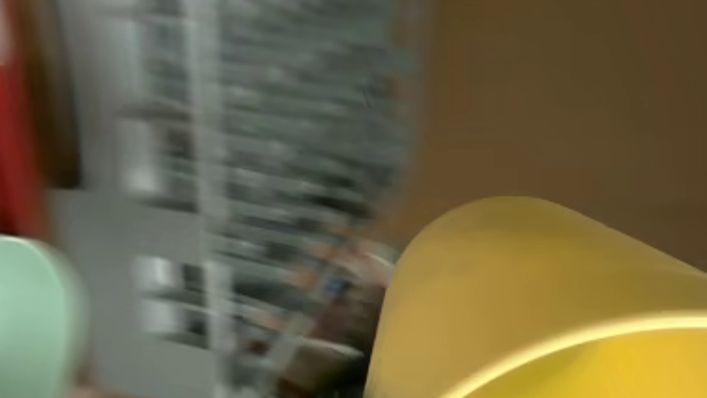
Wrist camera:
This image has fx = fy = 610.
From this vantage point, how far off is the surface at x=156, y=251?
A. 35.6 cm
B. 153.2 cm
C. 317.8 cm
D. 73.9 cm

A. 35.6 cm

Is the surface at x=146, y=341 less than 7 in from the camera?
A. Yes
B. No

B. No

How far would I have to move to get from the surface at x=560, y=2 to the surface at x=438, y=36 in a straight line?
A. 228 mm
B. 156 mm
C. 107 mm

B. 156 mm

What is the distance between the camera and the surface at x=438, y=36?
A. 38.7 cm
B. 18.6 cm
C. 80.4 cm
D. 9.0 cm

C. 80.4 cm

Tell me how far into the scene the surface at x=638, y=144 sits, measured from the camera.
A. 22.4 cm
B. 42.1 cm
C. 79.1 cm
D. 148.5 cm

C. 79.1 cm

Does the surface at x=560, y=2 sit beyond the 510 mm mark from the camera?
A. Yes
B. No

A. Yes

